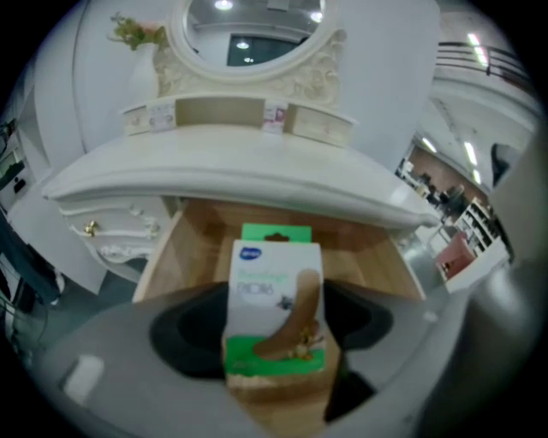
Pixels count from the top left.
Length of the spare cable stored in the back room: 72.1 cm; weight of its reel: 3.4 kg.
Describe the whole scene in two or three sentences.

A gripper with black fingertips holds a white and green box in front of an open wooden drawer. The drawer belongs to an ornate white dressing table with a mirror and a vase of flowers. Behind it to the right is a large indoor space with ceiling lights and shelving.

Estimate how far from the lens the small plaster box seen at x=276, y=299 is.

0.074 m

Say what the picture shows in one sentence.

A wide-angle view shows a gripper holding a small white and green box at the open drawer of a white vanity table.

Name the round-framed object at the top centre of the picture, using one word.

Mirror

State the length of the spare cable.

72.1 cm

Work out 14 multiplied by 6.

84

